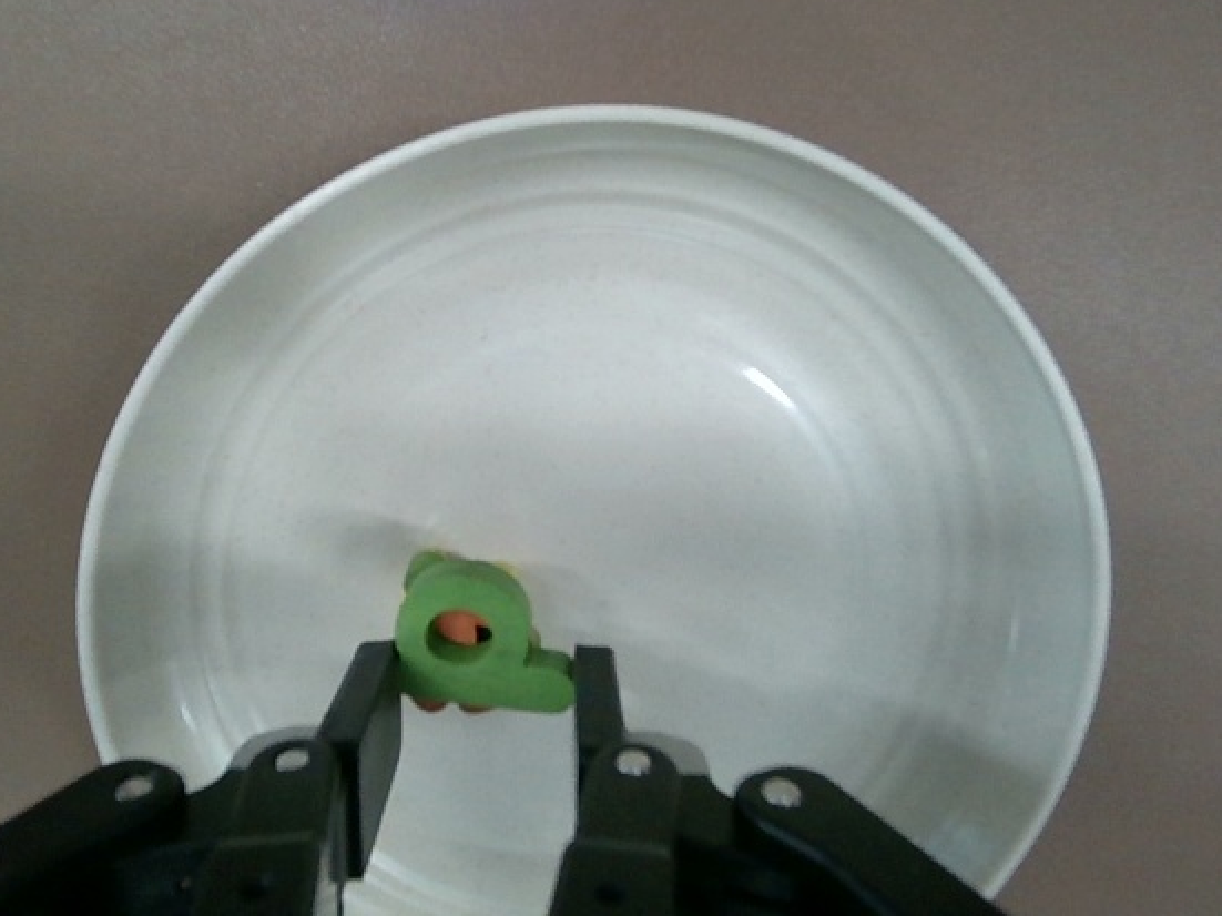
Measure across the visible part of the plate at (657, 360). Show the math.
Real span ~ 18.6 cm
Edge pixels: (124, 404), (1106, 538)
Apparent span = sqrt((1106 - 124)**2 + (538 - 404)**2) = 991 px
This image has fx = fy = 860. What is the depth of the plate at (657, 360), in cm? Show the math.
Depth = focal length * real span / apparent span = 860 * 18.6 / 991 = 16.1 cm
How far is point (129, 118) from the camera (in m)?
0.17
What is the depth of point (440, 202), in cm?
16.1
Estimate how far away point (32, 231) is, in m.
0.17
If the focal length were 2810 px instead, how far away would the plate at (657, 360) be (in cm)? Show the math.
Depth = focal length * real span / apparent span = 2810 * 18.6 / 991 = 52.7 cm
